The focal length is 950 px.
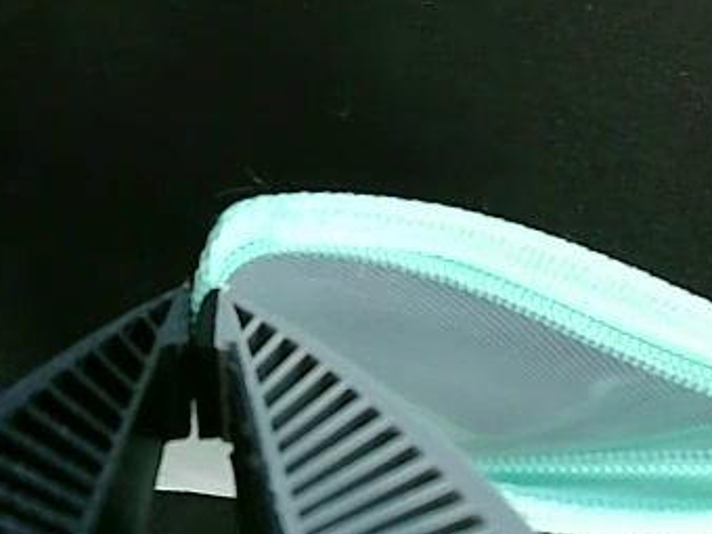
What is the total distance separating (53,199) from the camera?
284mm

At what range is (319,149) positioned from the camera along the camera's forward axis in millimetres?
309

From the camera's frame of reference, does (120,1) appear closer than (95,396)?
No

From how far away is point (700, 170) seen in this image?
0.345 metres

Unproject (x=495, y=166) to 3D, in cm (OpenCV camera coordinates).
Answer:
(4.7, -3.4, 32.5)

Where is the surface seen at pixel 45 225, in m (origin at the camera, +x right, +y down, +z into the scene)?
(-0.094, -0.012, 0.283)

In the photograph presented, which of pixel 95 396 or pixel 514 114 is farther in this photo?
pixel 514 114

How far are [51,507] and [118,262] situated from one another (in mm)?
201

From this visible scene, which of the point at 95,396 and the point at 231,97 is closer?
the point at 95,396

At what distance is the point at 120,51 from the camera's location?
30.0 cm

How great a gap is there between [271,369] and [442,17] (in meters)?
0.240

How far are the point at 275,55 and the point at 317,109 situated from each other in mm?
24

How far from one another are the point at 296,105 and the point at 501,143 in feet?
0.234

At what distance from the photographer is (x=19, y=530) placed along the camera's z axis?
0.293 feet

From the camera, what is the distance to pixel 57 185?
0.285m

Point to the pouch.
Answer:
(495, 346)

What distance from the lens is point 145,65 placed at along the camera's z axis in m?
0.302

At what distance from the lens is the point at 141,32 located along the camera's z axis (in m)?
0.304
